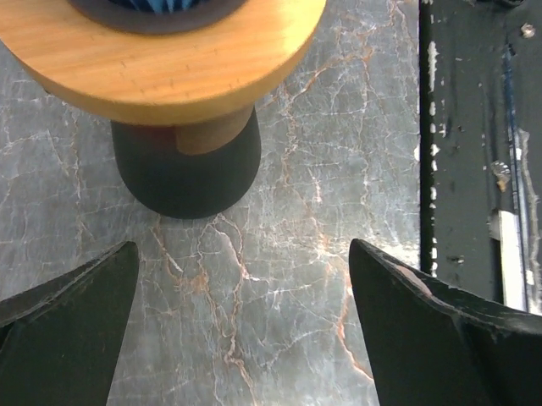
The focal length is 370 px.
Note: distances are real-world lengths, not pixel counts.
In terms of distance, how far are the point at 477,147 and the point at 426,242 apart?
0.277 ft

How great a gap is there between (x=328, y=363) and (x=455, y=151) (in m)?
0.17

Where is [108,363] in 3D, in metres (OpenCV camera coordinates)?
(-0.052, 0.051, 0.113)

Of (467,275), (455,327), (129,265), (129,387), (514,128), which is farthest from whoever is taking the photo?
(514,128)

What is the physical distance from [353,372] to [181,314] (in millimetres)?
105

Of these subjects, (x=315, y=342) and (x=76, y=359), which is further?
(x=315, y=342)

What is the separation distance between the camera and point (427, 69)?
28.8cm

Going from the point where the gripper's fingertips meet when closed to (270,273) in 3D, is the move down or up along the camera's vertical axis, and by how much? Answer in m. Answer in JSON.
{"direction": "down", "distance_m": 0.024}

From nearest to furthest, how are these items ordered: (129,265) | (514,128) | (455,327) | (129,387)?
(455,327) < (129,265) < (129,387) < (514,128)

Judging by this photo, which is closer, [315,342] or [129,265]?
[129,265]

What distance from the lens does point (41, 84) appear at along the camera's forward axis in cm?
9.2

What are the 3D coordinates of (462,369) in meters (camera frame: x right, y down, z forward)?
(0.037, 0.033, 0.073)

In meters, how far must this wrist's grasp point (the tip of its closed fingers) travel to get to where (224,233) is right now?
0.08

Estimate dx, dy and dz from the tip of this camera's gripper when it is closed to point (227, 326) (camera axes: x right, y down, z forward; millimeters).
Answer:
(-14, 52, 62)

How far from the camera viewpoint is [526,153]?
0.889 ft

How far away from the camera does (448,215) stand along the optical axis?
252 mm

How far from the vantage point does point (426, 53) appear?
0.964 feet

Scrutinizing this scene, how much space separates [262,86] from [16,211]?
0.634 ft

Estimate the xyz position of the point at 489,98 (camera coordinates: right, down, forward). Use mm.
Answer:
(164, -79, 287)

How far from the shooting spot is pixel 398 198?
0.822ft

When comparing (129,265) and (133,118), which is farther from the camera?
(129,265)

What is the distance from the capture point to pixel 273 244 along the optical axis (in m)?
0.23

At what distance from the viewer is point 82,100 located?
8.9 cm

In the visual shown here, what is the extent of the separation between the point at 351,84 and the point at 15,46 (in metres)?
0.23

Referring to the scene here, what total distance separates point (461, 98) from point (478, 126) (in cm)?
2.5

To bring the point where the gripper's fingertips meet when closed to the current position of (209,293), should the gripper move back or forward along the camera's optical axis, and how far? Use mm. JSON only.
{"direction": "forward", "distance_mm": 66}

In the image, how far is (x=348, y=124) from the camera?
26.2 cm
